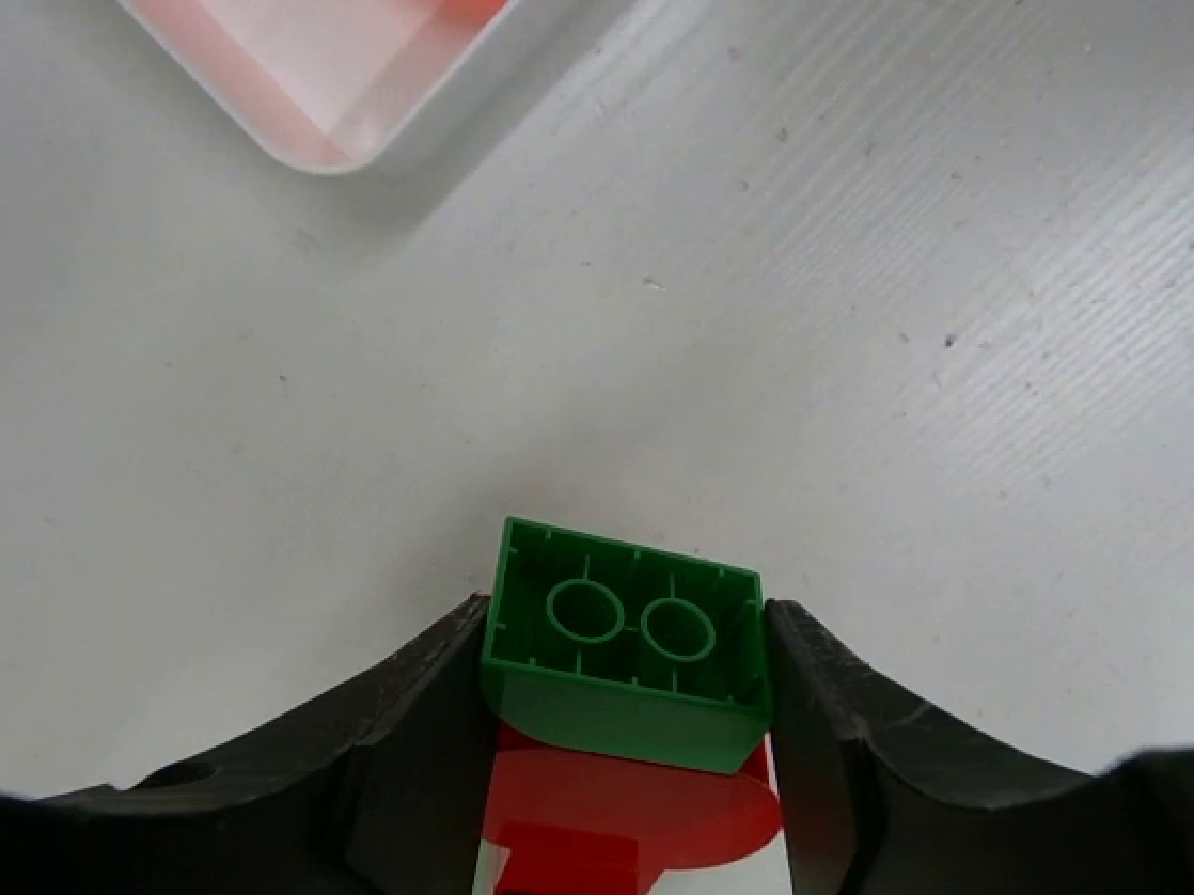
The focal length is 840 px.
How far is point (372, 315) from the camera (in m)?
0.199
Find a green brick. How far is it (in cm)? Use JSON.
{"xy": [622, 650], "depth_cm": 13.6}
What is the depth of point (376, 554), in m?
0.220
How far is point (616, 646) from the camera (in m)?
0.134
